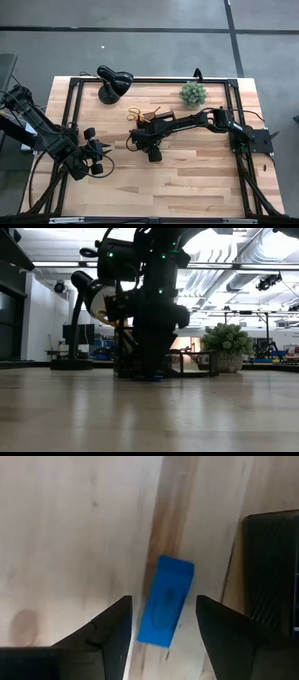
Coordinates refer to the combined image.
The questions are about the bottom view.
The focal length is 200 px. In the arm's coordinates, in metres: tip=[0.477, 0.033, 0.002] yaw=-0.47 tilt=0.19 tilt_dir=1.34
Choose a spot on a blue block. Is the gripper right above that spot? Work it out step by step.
Blue block: at (164, 601)
Where the gripper would land: (167, 602)
Offset right in the picture ≈ -0.002 m
Offset up in the picture ≈ 0.002 m
Picture right, in the arm's axes = (cos(yaw), sin(yaw)) = (cos(-0.47), sin(-0.47)) = (0.892, -0.453)
Picture up, in the arm's axes = (-sin(yaw), cos(yaw)) = (0.453, 0.892)
Move = offset right · picture right + offset up · picture up = -0.002 · (0.892, -0.453) + 0.002 · (0.453, 0.892) = (-0.001, 0.003) m
Goal = tip + move = (0.477, 0.033) + (-0.001, 0.003) = (0.476, 0.036) m
Distance to move = √((-0.001)² + 0.003²) = 0.003 m
Lined up (within 0.02 m)? 0.003 < 0.02, so yes
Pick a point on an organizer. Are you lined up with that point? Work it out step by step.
Organizer: at (294, 574)
Where the gripper would land: (167, 602)
Offset right in the picture ≈ 0.044 m
Offset up in the picture ≈ 0.022 m
Picture right, in the arm's axes = (cos(yaw), sin(yaw)) = (cos(-0.47), sin(-0.47)) = (0.892, -0.453)
Picture up, in the arm's axes = (-sin(yaw), cos(yaw)) = (0.453, 0.892)
Move = offset right · picture right + offset up · picture up = 0.044 · (0.892, -0.453) + 0.022 · (0.453, 0.892) = (0.049, 0.000) m
Goal = tip + move = (0.477, 0.033) + (0.049, 0.000) = (0.526, 0.033) m
Distance to move = √(0.049² + 0.000²) = 0.049 m
Lined up (within 0.02 m)? 0.049 ≥ 0.02, so no
